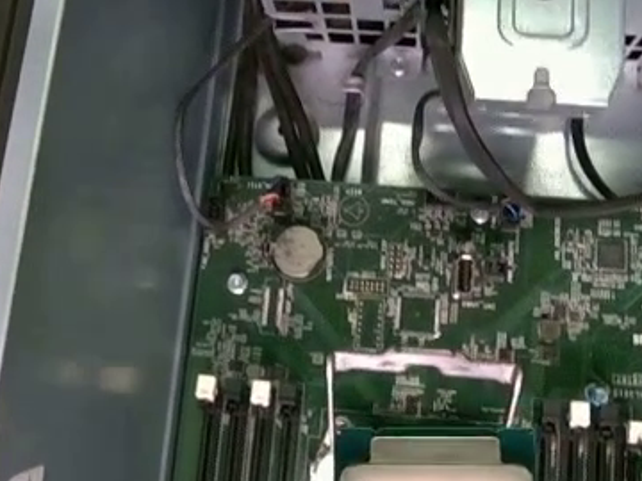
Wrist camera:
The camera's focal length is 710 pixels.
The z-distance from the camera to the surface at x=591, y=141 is 29.1 cm.
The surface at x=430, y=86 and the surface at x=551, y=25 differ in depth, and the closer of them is the surface at x=551, y=25.
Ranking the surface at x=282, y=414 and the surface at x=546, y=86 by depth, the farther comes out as the surface at x=282, y=414.
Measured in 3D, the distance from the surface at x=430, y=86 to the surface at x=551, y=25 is 10.1 cm.
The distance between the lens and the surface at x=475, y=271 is 27.5 cm.
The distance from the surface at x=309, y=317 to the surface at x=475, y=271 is 6.7 cm.
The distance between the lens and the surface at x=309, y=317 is 27.8 cm.
